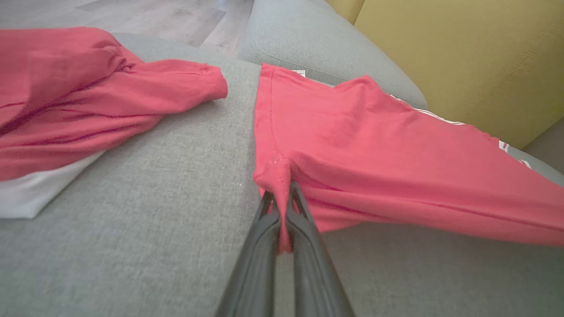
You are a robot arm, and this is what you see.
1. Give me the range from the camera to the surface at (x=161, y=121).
175 mm.
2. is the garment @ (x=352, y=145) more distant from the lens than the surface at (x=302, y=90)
No.
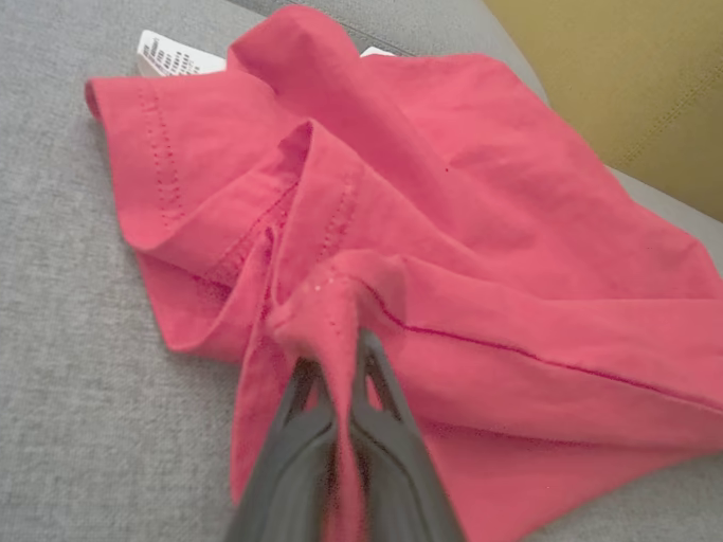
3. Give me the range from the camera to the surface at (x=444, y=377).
123 mm.
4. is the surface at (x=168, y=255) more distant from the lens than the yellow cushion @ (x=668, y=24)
No.
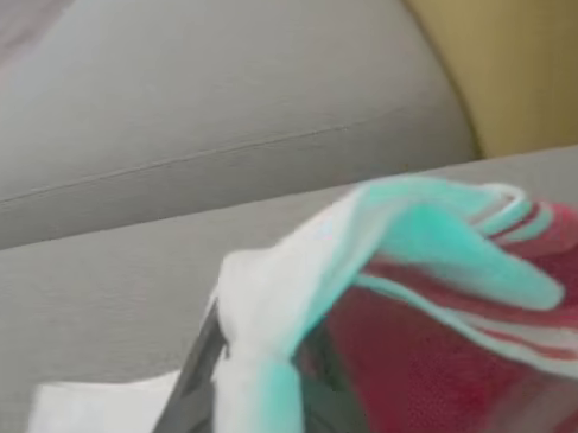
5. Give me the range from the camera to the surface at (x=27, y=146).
579 mm.
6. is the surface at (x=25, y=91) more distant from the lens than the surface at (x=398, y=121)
Yes.
